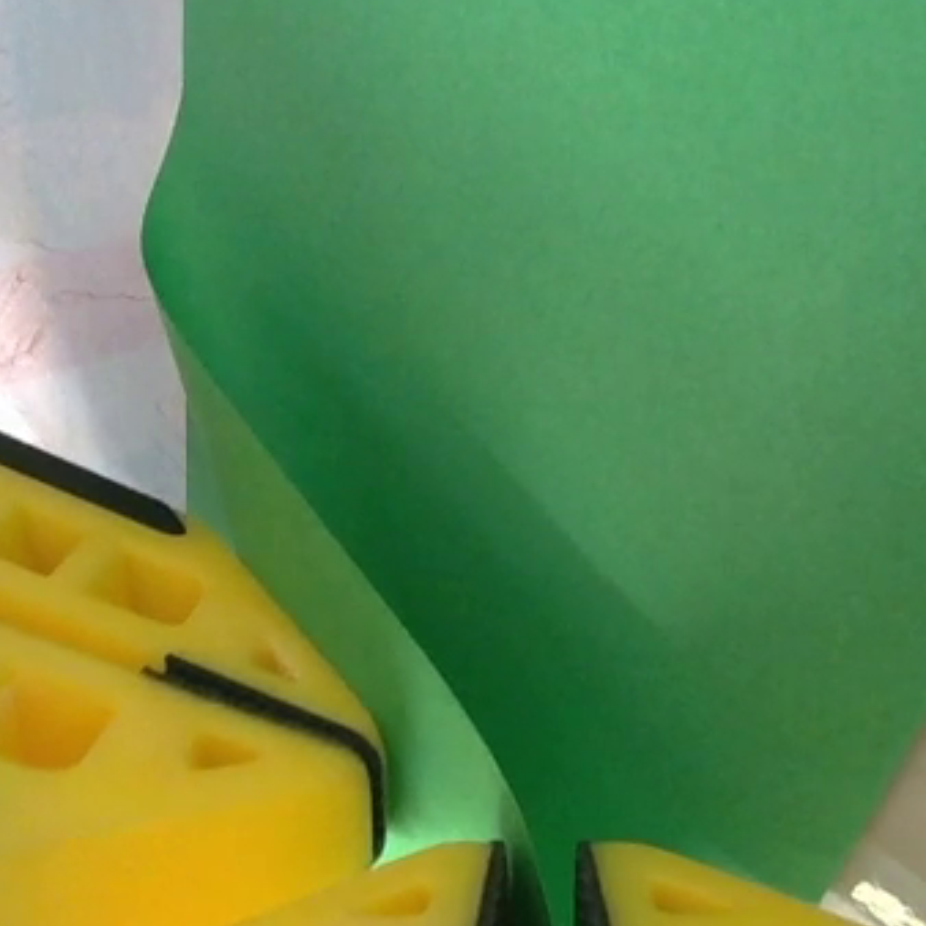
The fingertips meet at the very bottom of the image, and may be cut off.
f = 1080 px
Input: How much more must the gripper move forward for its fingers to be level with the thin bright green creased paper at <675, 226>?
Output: Approx. 1.5 cm.
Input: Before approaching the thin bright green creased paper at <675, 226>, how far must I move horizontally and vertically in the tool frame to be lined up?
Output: 1.0 cm right, then 5.4 cm up.
